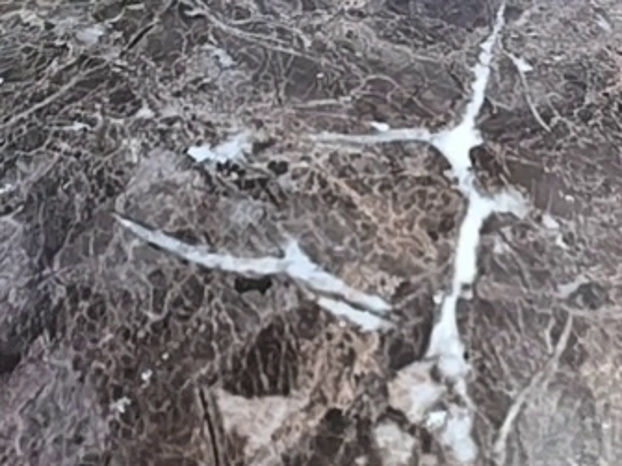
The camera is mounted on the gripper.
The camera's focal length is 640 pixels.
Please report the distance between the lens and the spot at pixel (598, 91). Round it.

21 centimeters, roughly.

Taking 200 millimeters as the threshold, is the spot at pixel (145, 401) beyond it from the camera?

no

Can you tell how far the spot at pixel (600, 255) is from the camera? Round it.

It's about 16 centimeters away.

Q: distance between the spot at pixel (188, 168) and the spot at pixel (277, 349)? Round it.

My estimate is 6 centimeters.

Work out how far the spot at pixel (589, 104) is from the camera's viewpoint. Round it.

Somewhere near 21 centimeters.

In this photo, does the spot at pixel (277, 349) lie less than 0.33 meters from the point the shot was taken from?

yes

